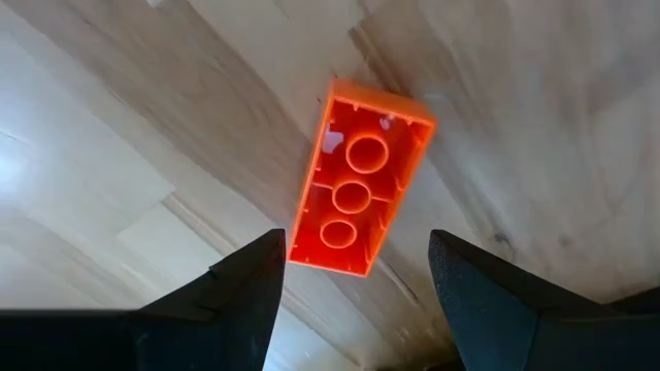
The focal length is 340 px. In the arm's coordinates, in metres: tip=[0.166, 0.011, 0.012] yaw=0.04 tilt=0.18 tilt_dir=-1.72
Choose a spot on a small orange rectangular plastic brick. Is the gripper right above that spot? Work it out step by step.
Small orange rectangular plastic brick: at (358, 179)
Spot straight below the gripper: (361, 220)
Offset right in the image ~ -0.002 m
Offset up in the image ~ 0.018 m
Image right, in the arm's axes = (cos(yaw), sin(yaw)) = (cos(0.04), sin(0.04)) = (0.999, 0.040)
Image up, in the arm's axes = (-sin(yaw), cos(yaw)) = (-0.040, 0.999)
Move = offset right * image right + offset up * image up = -0.002 * (0.999, 0.040) + 0.018 * (-0.040, 0.999) = (-0.003, 0.018) m
Target = tip + move = (0.166, 0.011) + (-0.003, 0.018) = (0.163, 0.029) m
Length of the move = sqrt((-0.003)**2 + 0.018**2) = 0.018 m
Lined up (within 0.02 m)? 0.018 < 0.02, so yes
